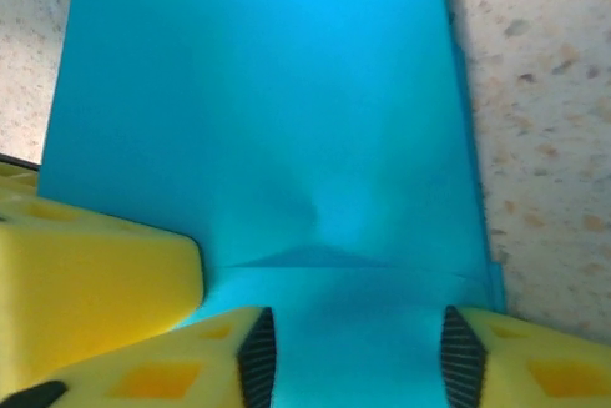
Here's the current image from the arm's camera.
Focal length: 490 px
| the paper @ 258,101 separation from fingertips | 53 millimetres |
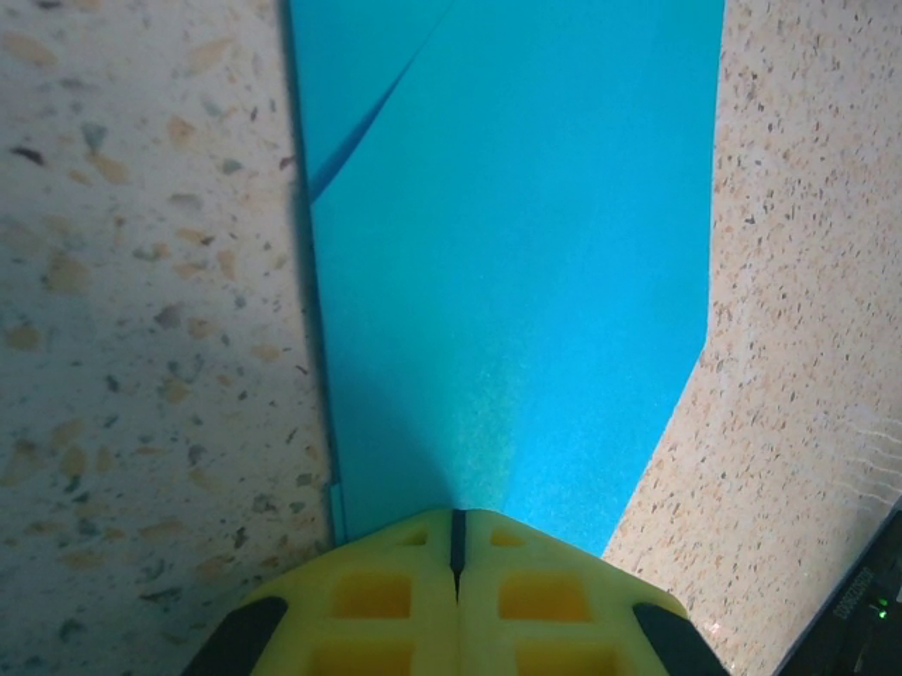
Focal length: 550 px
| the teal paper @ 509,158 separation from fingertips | 63 millimetres |
